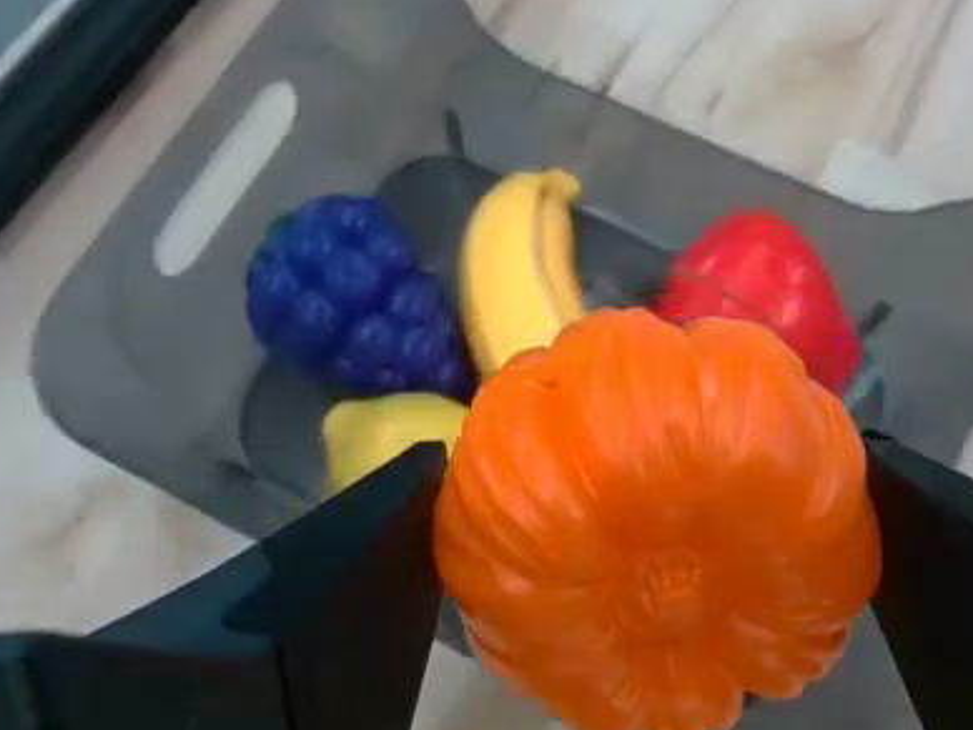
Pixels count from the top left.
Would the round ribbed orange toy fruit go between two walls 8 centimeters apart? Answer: Yes
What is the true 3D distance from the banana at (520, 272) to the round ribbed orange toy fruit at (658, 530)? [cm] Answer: Roughly 14.4 centimeters
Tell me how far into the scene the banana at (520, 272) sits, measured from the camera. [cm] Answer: Roughly 21.9 centimeters
